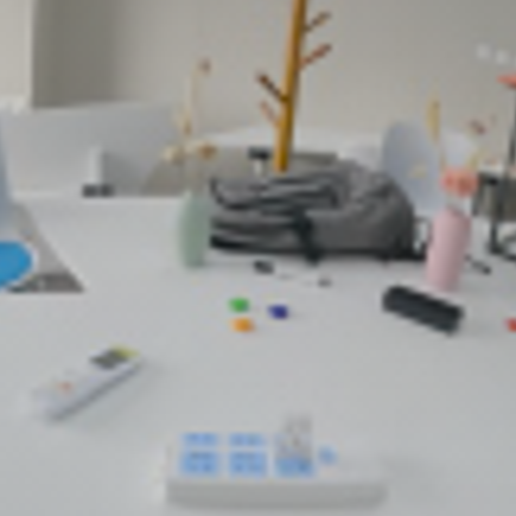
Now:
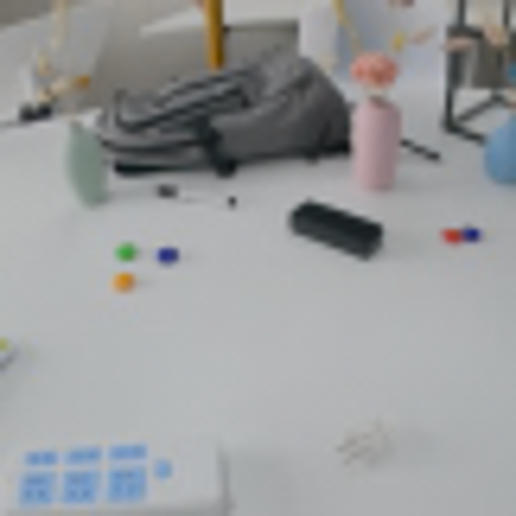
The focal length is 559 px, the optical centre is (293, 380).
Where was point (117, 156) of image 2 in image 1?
[216, 230]
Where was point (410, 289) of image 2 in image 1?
[490, 359]
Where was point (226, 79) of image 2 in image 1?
[317, 179]
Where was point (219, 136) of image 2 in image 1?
[313, 226]
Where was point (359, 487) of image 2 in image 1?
[484, 487]
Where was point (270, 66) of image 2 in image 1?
[356, 174]
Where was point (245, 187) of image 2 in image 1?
[333, 273]
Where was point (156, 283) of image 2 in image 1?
[271, 330]
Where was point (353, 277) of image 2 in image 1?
[440, 347]
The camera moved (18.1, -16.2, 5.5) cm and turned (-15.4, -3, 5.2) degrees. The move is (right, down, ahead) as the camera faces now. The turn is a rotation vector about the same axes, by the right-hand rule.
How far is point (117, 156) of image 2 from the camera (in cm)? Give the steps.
In image 1: (216, 230)
Lens distortion: too large to triangulate
Depth ≈ 93.6 cm
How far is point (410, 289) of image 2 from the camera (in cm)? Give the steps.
In image 1: (490, 359)
Lens distortion: too large to triangulate
Depth ≈ 72.3 cm
